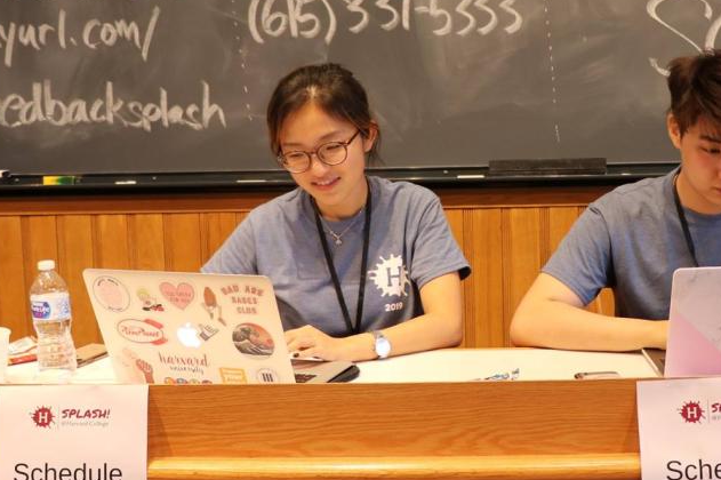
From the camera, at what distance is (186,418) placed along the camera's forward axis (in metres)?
1.19

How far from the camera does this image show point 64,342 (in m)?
1.61

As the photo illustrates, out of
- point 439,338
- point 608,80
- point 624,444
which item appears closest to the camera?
point 624,444

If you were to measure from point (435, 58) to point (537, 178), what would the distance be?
43 cm

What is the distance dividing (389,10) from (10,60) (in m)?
1.08

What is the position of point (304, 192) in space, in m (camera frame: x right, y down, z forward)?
(-0.11, -0.10, 1.94)

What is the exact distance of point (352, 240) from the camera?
190 centimetres

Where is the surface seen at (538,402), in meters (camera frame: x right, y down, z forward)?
(0.21, 0.19, 1.11)

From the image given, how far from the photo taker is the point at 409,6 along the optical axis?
102 inches

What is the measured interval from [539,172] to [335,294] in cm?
92

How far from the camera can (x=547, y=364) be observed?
60.5 inches

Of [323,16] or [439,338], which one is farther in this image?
[323,16]

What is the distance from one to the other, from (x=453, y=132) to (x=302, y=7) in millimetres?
537

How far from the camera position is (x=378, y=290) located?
188cm

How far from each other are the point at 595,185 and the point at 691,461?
1.58 metres

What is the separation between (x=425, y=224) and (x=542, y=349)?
390 millimetres

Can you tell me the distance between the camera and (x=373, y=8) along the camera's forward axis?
2.61 metres

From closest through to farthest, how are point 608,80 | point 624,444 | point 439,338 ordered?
point 624,444
point 439,338
point 608,80

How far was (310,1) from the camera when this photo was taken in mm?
2633

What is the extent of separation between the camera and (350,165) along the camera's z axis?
181cm

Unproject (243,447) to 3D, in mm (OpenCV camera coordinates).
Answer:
(-134, 242, 1179)

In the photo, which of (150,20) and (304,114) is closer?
(304,114)

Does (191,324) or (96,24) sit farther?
(96,24)
